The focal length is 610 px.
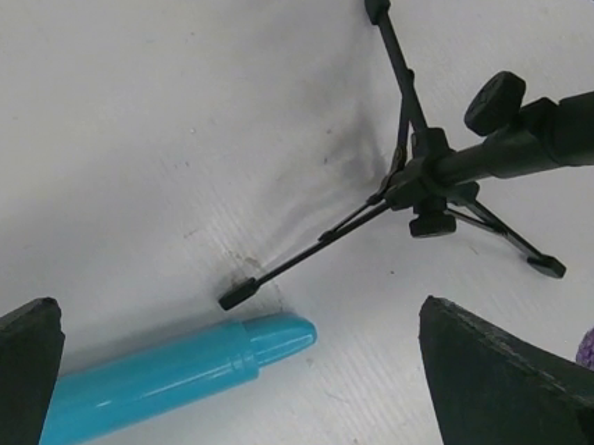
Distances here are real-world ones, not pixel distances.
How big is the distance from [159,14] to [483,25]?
190mm

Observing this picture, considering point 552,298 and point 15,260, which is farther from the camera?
point 552,298

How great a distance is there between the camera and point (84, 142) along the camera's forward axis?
0.312 meters

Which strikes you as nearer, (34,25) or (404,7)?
(34,25)

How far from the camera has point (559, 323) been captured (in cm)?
36.5

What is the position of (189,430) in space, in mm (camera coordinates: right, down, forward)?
(-59, 113, 315)

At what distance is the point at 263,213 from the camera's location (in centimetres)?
33.1

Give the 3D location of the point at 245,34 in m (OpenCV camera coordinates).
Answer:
(-0.030, -0.105, 0.334)

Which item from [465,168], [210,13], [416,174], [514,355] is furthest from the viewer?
[210,13]

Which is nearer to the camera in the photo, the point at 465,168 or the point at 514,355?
the point at 514,355

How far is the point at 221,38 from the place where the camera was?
0.331m

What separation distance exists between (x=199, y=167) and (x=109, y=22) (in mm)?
92

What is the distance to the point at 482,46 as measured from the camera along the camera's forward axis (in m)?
0.364

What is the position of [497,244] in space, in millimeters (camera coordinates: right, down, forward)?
(116, 13, 359)

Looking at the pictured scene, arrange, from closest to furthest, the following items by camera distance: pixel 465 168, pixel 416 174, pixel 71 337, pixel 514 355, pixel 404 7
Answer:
pixel 514 355 < pixel 465 168 < pixel 416 174 < pixel 71 337 < pixel 404 7

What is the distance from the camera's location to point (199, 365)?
0.296 metres

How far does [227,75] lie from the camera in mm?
331

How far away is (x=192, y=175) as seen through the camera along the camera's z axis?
323 mm

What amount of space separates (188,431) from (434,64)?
0.251m

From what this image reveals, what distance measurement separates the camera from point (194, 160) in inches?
12.75

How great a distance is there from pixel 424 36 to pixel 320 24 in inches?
2.47

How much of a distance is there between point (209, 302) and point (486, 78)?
0.209 metres

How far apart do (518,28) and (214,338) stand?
0.257m
